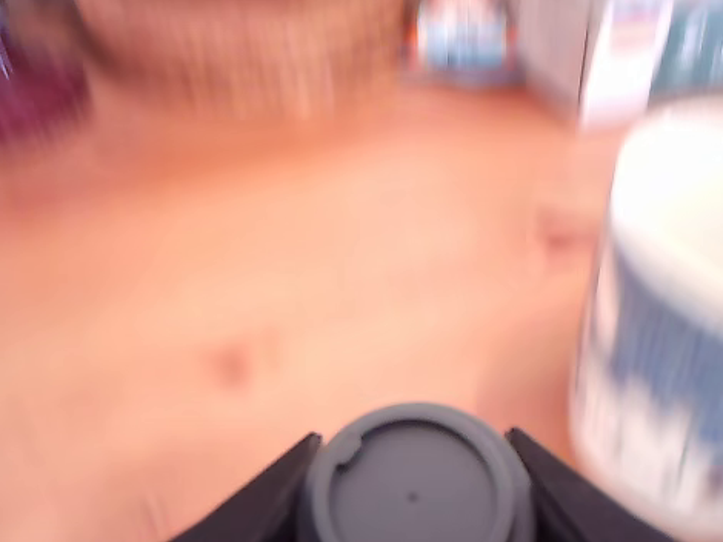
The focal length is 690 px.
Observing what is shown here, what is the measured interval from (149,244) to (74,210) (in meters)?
0.04

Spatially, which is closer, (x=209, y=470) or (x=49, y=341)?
(x=209, y=470)

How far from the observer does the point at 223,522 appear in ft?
0.32

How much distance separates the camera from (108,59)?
1.227ft

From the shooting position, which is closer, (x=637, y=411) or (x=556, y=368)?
(x=637, y=411)

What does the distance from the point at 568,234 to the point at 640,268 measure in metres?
0.12

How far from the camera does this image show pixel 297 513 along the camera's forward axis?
0.10 metres

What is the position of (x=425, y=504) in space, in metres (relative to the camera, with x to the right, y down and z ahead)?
(0.009, 0.032, 0.096)

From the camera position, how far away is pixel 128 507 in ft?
0.63

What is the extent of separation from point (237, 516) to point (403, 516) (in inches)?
0.92

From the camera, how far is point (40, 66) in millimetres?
345

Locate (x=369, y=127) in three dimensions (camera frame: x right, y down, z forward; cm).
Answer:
(0.4, -6.9, 33.7)

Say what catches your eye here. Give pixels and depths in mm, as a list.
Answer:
- capsule (413, 521): 94 mm

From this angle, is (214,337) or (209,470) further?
(214,337)

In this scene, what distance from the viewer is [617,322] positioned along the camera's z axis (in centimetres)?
17.7

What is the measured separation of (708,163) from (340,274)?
128 millimetres

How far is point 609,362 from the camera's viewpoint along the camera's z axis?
0.18 meters

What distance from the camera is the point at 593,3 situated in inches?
12.99
